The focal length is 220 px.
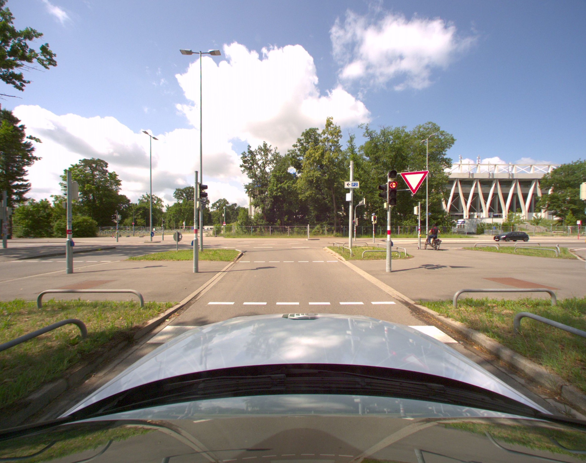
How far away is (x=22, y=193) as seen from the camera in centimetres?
4397

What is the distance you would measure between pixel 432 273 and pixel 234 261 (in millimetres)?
8131

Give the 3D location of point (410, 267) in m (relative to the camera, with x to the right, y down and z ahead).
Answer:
(4.33, 1.38, 8.36)

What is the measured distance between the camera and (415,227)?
4386 cm

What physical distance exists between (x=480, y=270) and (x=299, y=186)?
36106mm

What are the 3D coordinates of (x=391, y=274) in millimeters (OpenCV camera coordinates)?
(3132, 1454, 7247)

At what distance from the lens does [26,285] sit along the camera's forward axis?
6.03 metres

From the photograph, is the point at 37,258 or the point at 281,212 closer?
the point at 37,258

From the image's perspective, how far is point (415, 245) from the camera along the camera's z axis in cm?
2014

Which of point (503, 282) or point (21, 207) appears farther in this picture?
point (21, 207)

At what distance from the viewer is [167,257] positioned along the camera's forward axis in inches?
431

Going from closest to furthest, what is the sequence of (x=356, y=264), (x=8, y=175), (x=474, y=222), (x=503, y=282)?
(x=503, y=282)
(x=356, y=264)
(x=8, y=175)
(x=474, y=222)

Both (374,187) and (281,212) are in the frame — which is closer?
(281,212)

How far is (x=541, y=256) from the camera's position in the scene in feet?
38.6

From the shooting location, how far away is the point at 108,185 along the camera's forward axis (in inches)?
2553

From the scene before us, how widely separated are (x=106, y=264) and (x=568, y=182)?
333 feet

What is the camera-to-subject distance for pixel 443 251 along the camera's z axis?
14.2 meters

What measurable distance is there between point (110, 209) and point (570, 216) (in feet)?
384

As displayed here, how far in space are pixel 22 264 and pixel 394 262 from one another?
16.2m

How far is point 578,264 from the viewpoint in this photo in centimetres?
885

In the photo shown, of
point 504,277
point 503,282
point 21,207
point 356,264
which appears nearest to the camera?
point 503,282

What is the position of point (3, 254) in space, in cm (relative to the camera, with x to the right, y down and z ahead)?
(-1678, 135, 1251)

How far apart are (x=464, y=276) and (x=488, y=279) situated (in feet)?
1.89
